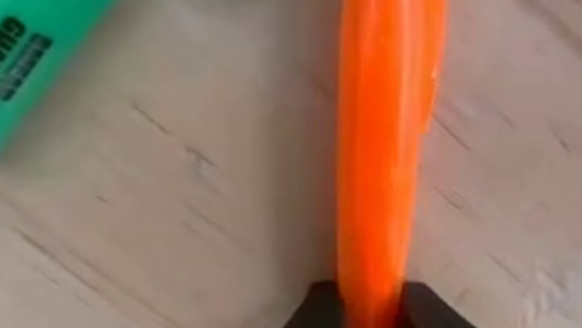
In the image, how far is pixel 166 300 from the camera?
96 mm

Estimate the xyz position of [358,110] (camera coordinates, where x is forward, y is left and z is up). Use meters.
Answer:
(0.077, -0.009, 0.007)

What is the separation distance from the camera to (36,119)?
88 mm

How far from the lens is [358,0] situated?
7.4 centimetres

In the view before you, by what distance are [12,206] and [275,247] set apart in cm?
4.0

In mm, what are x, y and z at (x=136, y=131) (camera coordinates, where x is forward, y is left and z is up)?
(88, 22, 5)

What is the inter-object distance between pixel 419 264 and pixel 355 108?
0.028m

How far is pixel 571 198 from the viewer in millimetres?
86

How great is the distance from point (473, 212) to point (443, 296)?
0.57 inches

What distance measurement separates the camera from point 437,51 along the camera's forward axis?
0.254ft

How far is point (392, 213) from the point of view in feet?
0.264

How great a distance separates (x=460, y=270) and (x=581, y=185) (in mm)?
21

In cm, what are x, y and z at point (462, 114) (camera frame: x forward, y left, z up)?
(8.3, -2.3, 0.7)

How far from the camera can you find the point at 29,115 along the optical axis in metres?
0.088

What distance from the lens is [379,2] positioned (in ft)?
0.238

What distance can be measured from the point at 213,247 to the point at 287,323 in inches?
0.62

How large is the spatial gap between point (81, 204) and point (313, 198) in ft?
0.113

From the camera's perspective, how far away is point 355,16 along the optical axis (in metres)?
0.074
